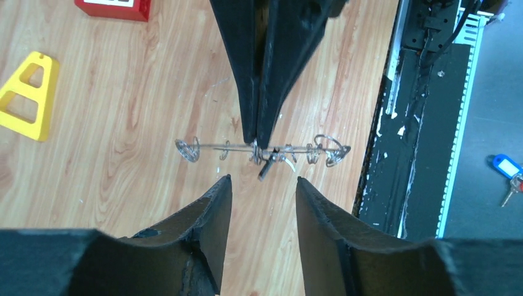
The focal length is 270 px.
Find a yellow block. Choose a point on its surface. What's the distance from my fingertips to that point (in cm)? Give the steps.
Where the fingertips would meet: at (263, 181), depth: about 14.9 cm
Yellow block: at (33, 129), depth: about 39.9 cm
Ahead = object depth - fingertip depth = 39.9 - 14.9 = 25.0 cm
Right of the fingertips: about -35.1 cm
Down from the fingertips: about -4.9 cm
Total distance = sqrt(ahead^2 + right^2 + down^2) = sqrt(25.0^2 + (-35.1)^2 + (-4.9)^2) = 43.4 cm
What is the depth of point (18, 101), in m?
0.41
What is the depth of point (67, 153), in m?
0.41
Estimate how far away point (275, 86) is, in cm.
12.1
